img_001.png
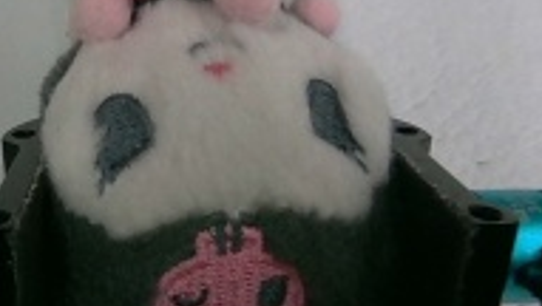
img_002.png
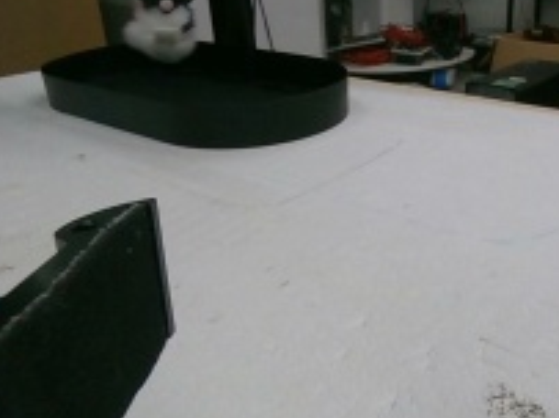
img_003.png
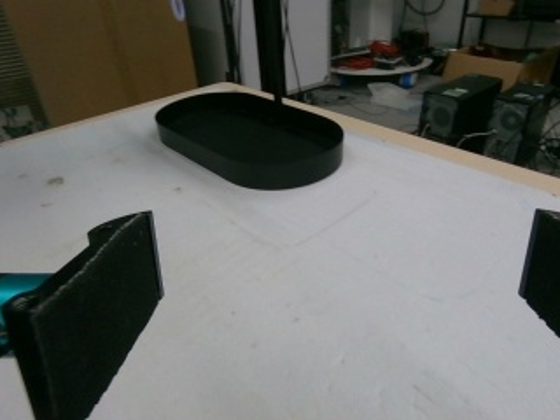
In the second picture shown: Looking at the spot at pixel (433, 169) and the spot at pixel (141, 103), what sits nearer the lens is the spot at pixel (433, 169).
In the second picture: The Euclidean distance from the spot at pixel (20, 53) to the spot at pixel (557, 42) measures 205.0 centimetres.
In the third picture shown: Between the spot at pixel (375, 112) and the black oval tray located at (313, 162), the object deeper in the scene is the spot at pixel (375, 112).
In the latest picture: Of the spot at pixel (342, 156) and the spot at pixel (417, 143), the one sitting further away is the spot at pixel (417, 143).
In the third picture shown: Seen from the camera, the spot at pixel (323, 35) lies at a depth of 254.6 centimetres.
